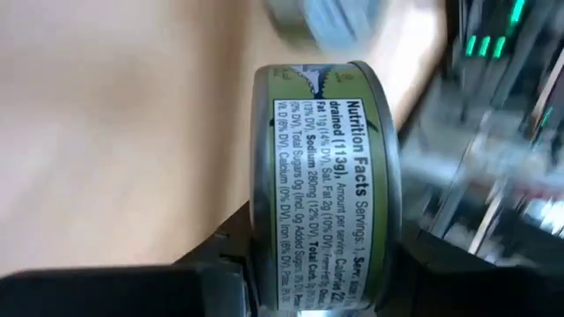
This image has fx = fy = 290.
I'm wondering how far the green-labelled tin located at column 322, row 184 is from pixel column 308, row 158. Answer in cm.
Looks like 0.7 cm.
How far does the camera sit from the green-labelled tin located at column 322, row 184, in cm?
It's 6.9 cm away.
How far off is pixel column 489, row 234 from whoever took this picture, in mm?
Looks like 2575 mm.
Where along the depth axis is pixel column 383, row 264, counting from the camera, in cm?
Close to 7.2 cm.
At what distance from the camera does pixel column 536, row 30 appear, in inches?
It's 100.0 in away.
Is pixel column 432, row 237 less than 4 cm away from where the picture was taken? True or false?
false
